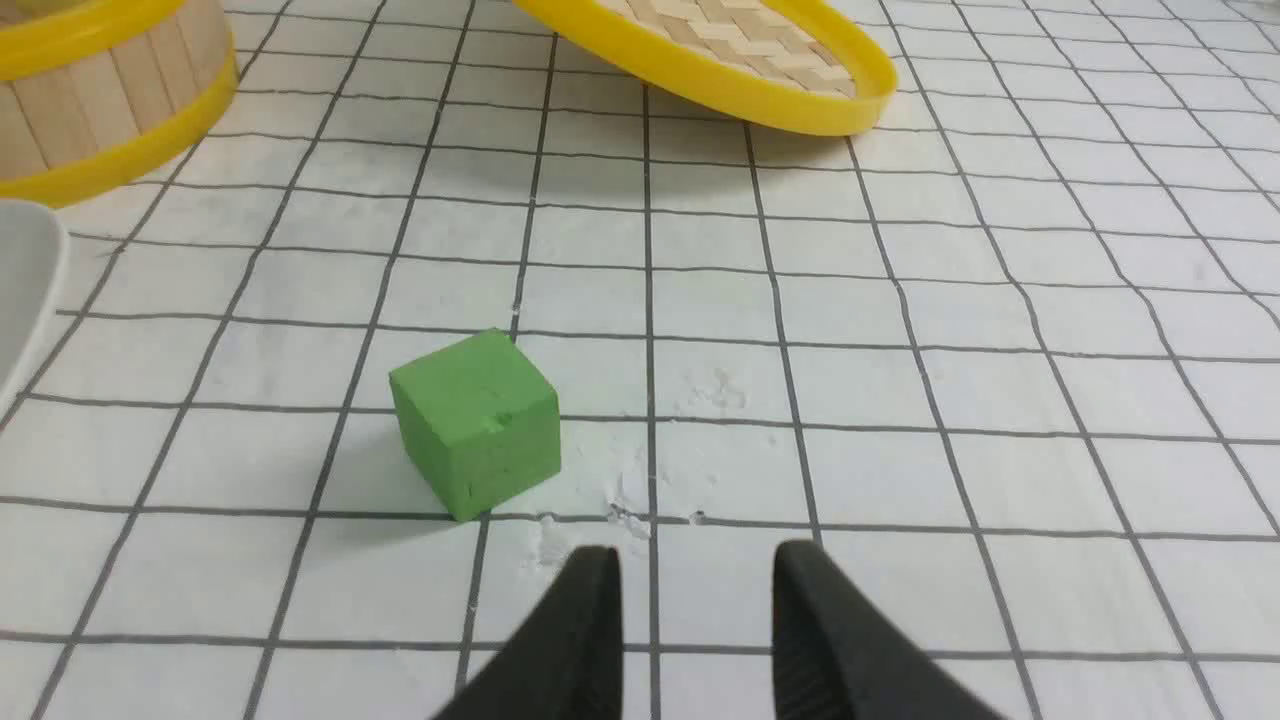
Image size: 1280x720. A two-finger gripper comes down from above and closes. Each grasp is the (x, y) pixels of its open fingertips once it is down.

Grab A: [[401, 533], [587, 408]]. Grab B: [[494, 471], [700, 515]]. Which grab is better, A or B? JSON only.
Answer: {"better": "A", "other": "finger_hits_object"}

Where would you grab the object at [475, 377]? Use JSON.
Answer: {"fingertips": [[389, 490], [563, 407]]}

